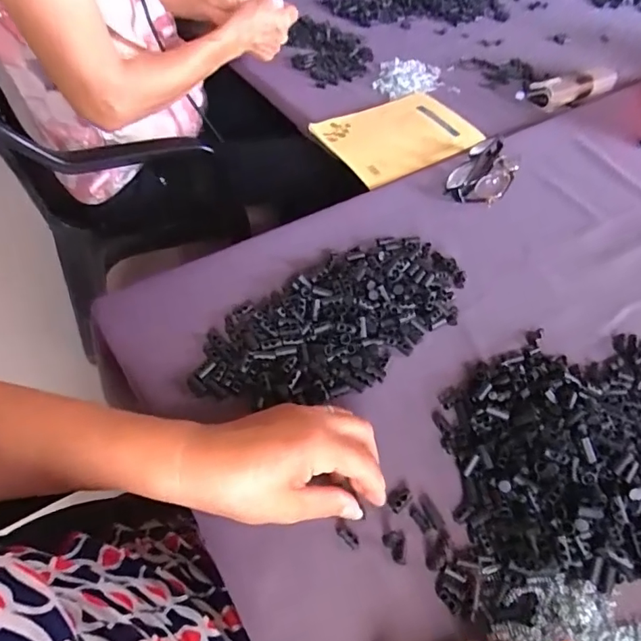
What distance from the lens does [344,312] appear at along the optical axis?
1.371 ft

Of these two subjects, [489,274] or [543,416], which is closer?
[543,416]

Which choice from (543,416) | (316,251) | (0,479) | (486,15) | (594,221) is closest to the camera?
(0,479)

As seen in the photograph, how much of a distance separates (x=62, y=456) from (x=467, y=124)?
2.099ft

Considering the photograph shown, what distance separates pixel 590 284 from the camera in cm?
49.7

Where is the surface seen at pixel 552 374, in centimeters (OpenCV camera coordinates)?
(20.2, 4.7, 41.3)

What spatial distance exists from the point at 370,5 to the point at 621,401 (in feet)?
2.83

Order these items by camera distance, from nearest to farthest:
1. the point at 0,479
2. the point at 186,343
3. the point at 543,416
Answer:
1. the point at 0,479
2. the point at 543,416
3. the point at 186,343

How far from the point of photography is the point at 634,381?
0.42 m

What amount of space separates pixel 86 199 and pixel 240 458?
60.2 centimetres

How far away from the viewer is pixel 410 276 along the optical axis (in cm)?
46.1

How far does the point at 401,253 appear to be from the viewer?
489mm

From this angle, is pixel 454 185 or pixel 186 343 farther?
pixel 454 185

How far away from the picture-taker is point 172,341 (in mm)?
404

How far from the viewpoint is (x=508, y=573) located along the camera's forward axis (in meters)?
0.32

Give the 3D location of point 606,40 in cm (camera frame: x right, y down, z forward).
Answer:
(56.5, -55.4, 93.6)

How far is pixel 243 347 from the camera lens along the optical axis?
404mm

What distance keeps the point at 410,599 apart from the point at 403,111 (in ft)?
1.99

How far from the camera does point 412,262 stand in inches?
18.71

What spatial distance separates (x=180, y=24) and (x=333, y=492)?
2.591ft

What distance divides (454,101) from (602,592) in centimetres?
69.1

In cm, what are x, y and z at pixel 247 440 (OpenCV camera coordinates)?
(-4.5, 7.4, 29.4)

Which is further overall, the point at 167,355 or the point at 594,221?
the point at 594,221
